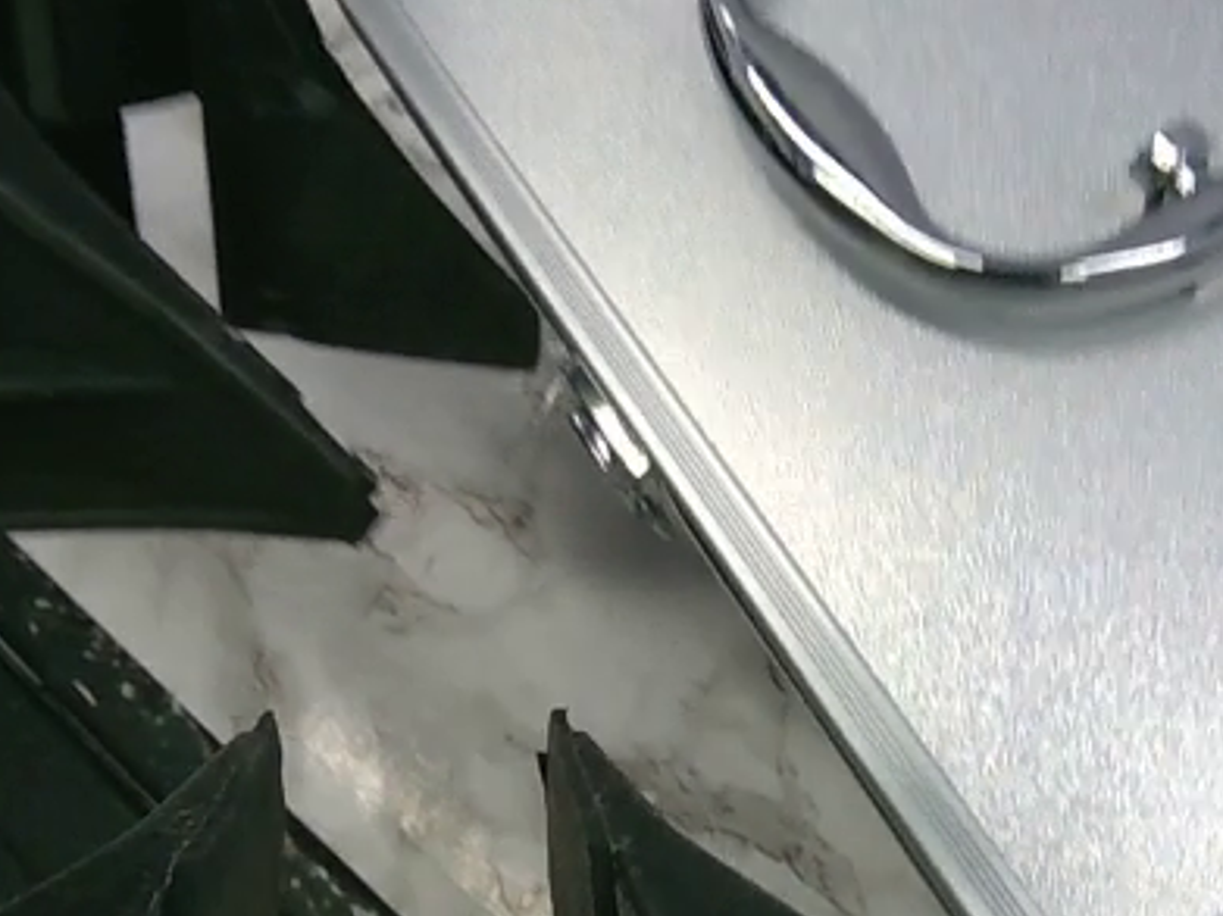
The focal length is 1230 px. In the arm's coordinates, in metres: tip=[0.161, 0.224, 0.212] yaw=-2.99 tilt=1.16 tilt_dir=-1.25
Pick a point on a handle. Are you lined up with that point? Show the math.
Handle: pixel (1208, 223)
Spot straight below the gripper: (521, 791)
Offset right in the image ≈ 0.102 m
Offset up in the image ≈ 0.069 m
Image right, in the arm's axes = (cos(yaw), sin(yaw)) = (cos(-2.99), sin(-2.99)) = (-0.989, -0.151)
Image up, in the arm's axes = (-sin(yaw), cos(yaw)) = (0.151, -0.989)
Move = offset right × image right + offset up × image up = 0.102 × (-0.989, -0.151) + 0.069 × (0.151, -0.989) = (-0.090, -0.084) m
Target = tip + move = (0.161, 0.224) + (-0.090, -0.084) = (0.071, 0.140) m
Length of the move = √((-0.090)² + (-0.084)²) = 0.123 m
Lined up (within 0.02 m)? 0.123 ≥ 0.02, so no
